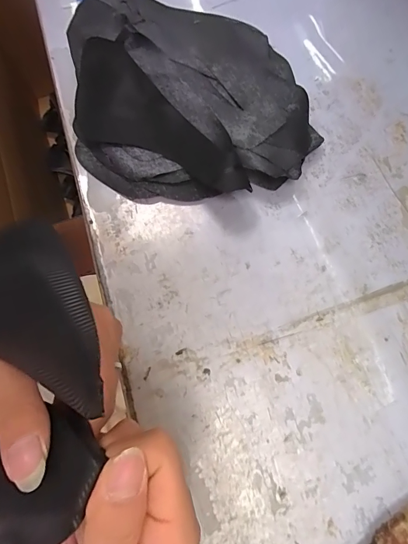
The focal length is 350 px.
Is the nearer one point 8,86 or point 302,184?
point 302,184

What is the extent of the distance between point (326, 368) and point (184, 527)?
0.599 feet

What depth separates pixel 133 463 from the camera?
17.4 cm

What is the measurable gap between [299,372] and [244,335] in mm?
58

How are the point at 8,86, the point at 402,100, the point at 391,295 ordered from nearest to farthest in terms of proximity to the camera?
1. the point at 391,295
2. the point at 402,100
3. the point at 8,86

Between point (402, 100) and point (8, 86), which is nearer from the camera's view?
point (402, 100)

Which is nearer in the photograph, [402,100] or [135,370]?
[135,370]

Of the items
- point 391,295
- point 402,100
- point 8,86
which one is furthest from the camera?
point 8,86

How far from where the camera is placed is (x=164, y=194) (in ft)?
1.148

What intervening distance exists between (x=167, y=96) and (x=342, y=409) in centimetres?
33.6

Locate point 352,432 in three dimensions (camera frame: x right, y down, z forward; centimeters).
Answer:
(12.6, 13.2, 30.1)

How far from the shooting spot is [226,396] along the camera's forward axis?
0.315 meters

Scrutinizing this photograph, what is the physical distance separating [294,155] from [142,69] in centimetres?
17.8

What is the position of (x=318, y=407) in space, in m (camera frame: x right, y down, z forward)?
(0.100, 0.114, 0.308)

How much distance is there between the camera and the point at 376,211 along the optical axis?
1.116 ft

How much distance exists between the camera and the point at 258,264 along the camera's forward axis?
1.107 ft

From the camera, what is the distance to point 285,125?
1.054 feet

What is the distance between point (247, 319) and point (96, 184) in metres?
0.210

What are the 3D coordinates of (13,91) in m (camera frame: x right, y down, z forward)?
(-0.720, -0.695, 1.302)

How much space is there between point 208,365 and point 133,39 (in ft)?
1.080

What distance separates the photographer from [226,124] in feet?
1.066

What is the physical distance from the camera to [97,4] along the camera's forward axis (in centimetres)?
38.1

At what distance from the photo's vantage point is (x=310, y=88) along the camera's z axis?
370 mm
